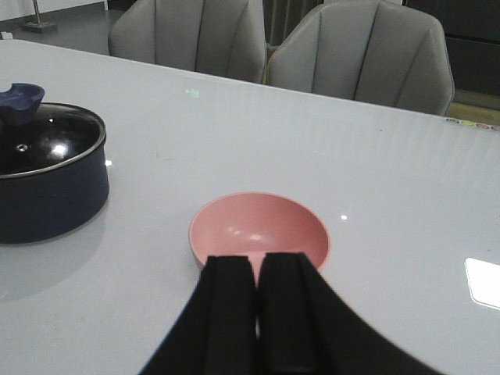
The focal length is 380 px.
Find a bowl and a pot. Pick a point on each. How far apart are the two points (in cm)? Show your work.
Bowl: pixel (251, 224), depth ≈ 42.7 cm
Pot: pixel (55, 187), depth ≈ 38.8 cm
Gap across the image ≈ 20.1 cm
Depth gap = 42.7 - 38.8 = 3.9 cm
Straight-line distance = sqrt(gap across the image^2 + depth gap^2) = sqrt(20.1^2 + 3.9^2) = 20.5 cm
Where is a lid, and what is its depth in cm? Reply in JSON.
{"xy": [63, 133], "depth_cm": 43.1}
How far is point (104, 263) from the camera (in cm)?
40.0
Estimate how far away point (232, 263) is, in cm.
11.1
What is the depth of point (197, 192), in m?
0.517
